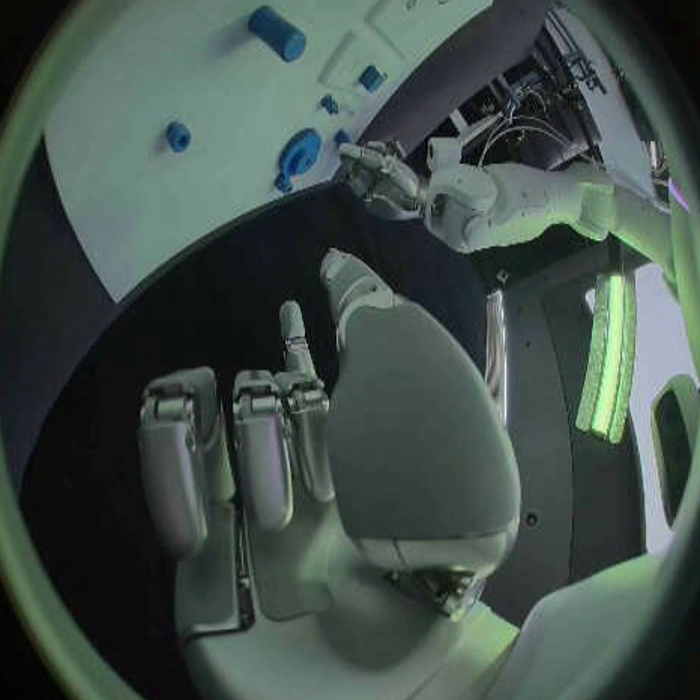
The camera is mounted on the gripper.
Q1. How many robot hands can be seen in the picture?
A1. Two

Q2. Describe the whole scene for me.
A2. A large grey robot hand fills the foreground, seen through a round lens with dark corners. Behind it, a second pale robot arm reaches toward a light table with several blue objects on it. Cables and equipment are visible in the background, along with a glowing yellow-green strip on the right.

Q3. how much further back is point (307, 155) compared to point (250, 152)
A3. Approx. 54 millimeters.

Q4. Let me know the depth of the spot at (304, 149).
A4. Approx. 198 millimeters.

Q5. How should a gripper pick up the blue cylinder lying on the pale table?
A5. Grip it across its round sides

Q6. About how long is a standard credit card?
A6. About 8.6 centimetres

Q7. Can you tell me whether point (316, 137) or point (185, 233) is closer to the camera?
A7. Point (185, 233).

